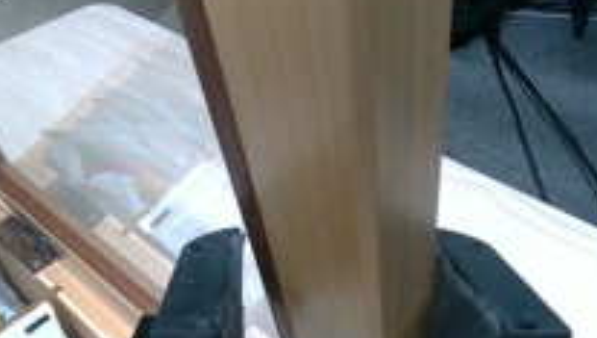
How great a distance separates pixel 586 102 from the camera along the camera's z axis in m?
1.57

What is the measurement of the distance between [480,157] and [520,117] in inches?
7.57

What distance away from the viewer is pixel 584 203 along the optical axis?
51.02 inches

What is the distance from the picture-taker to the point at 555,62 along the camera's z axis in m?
1.71

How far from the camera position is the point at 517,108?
155.1cm

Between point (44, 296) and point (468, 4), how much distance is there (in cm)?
160.6

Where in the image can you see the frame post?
(330, 151)

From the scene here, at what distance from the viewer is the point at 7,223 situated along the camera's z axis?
0.868ft

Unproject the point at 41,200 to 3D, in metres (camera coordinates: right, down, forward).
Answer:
(-0.108, 0.014, 0.259)

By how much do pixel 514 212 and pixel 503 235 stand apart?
21 millimetres

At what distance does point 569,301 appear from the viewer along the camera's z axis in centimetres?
32.1

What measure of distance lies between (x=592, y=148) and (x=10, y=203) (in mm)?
1392

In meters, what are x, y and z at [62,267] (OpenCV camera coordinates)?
(-0.094, 0.039, 0.243)

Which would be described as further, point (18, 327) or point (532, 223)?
point (532, 223)

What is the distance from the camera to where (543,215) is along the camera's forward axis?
37.2cm

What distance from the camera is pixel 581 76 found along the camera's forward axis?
5.412 feet
